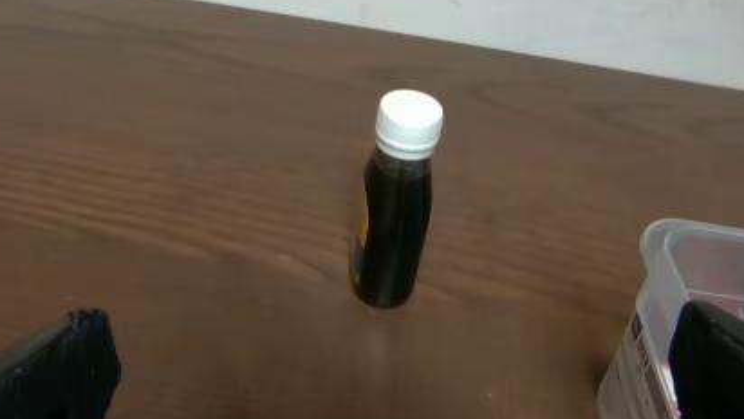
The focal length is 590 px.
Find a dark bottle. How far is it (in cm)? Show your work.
Location: (409, 118)
Opposite edges: (364, 194), (430, 204)
Apparent size = sqrt((430 - 364)^2 + (204 - 194)^2) = 67 px
True size: about 3.2 cm
Depth = focal length * true size / apparent size = 590 * 3.2 / 67 = 28.2 cm
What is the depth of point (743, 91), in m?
0.613
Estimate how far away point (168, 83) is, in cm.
47.7
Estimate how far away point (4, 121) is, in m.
0.405
